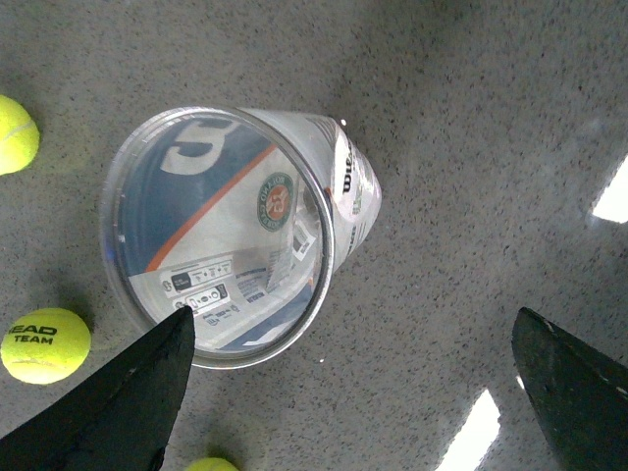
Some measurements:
Q1. What distance is the yellow-green ball at (46, 343) from the robot's fingertips? Measure in cm.
A1. Estimated at 33.0cm.

